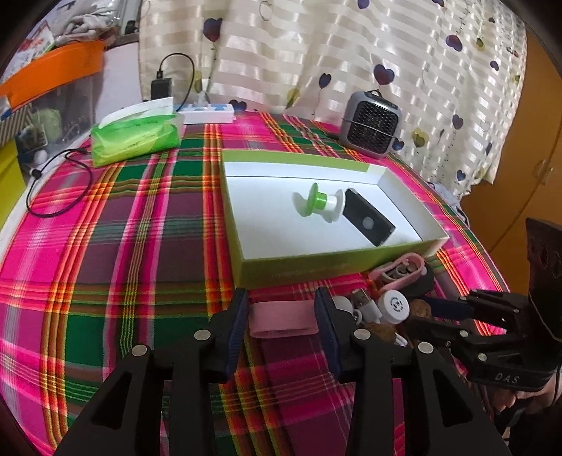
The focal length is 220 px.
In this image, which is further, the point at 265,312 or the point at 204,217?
the point at 204,217

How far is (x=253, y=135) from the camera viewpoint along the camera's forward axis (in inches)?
13.90

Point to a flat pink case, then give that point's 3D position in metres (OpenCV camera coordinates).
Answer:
(283,317), at (0.001, 0.044, 0.115)

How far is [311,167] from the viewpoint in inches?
10.30

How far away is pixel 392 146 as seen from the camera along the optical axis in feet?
1.991

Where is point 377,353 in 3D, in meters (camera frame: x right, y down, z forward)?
(0.035, 0.042, 0.065)

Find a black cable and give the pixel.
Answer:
(53, 189)

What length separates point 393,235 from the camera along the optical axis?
0.781ft

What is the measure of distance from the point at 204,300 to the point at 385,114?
17.51 inches

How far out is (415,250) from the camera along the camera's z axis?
19.2 cm

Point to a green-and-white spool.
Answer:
(318, 205)

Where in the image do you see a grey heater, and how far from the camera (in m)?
[371, 128], 0.372 m

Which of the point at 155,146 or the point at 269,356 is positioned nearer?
the point at 269,356

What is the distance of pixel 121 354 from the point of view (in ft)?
0.306

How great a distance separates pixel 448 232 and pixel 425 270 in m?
0.191

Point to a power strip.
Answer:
(207, 114)

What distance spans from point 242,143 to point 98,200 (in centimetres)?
23.1

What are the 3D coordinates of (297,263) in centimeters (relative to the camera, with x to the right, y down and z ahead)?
(1.1, 1.6, 13.8)

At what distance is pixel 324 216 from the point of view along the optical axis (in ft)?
0.748

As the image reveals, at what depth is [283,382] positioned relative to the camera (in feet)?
0.362

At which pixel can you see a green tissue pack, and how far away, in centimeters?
(135, 136), 22.2 centimeters

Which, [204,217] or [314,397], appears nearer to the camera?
[314,397]

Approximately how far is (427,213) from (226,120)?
388mm
